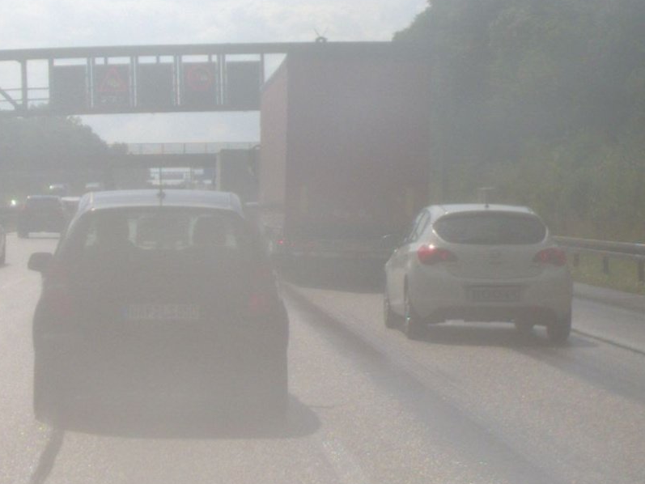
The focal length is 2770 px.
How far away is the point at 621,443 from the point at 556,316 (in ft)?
38.3

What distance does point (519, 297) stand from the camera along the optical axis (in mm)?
29236

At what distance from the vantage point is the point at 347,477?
1512cm

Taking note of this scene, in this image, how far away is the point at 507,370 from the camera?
24.8 m

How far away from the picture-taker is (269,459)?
16176mm

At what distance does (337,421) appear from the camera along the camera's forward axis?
18.7 m

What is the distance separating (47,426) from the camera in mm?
17933

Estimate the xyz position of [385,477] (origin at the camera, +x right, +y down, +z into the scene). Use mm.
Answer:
(343, 1271, 15086)

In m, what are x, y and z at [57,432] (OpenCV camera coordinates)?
(-1.70, 1.21, 17.73)

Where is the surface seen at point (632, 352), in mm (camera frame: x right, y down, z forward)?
(3068, 1086, 27627)

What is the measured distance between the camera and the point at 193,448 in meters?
16.7

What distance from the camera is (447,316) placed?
29.2 m

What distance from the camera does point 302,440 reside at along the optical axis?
1746 centimetres

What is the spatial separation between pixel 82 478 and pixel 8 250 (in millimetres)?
45975
